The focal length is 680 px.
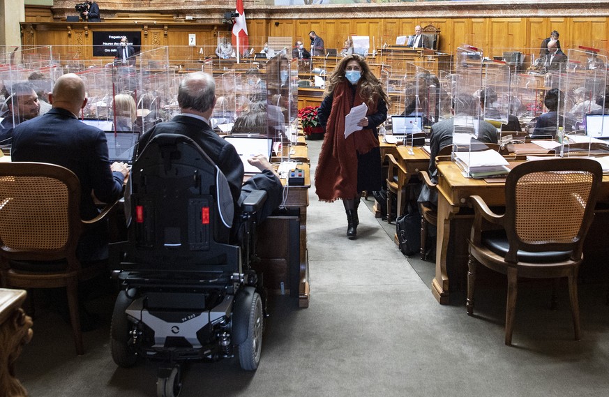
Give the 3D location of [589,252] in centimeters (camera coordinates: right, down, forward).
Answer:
(188, 36, 450)

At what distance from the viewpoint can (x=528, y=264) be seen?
11.4 ft

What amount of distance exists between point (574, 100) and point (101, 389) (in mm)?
3857

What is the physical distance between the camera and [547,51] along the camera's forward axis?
12695mm

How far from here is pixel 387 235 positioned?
5.77 m

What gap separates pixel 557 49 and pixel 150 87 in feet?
27.0

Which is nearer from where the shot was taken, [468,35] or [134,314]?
[134,314]

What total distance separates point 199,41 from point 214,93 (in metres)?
14.3

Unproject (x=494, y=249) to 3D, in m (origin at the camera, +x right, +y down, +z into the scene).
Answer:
(1.01, 0.27, 3.62)

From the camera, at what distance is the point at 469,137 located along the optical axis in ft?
13.8

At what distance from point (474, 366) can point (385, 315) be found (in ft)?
2.51

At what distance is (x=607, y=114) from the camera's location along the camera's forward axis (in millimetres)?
4863

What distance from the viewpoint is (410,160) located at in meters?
5.21

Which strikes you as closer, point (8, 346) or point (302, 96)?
point (8, 346)

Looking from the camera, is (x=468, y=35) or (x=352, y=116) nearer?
(x=352, y=116)

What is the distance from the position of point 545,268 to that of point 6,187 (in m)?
2.67

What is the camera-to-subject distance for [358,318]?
154 inches

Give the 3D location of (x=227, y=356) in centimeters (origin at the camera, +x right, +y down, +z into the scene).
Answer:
(-34, 70, 303)

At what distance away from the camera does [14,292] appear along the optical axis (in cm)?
188

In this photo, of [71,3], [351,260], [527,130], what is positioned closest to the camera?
[351,260]

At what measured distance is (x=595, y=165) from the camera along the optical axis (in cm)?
334

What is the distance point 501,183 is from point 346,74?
2.04m

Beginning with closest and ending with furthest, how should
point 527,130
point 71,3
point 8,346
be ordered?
1. point 8,346
2. point 527,130
3. point 71,3
